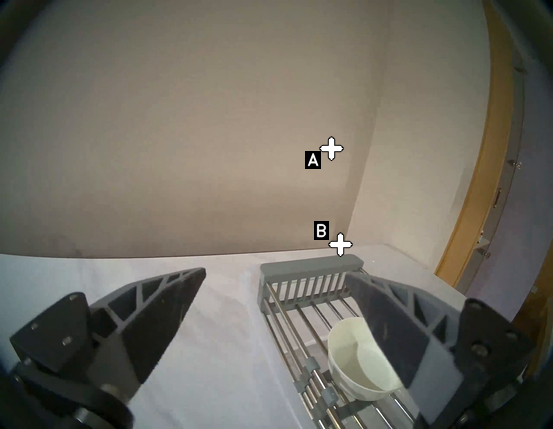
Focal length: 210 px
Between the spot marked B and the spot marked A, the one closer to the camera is the spot marked A.
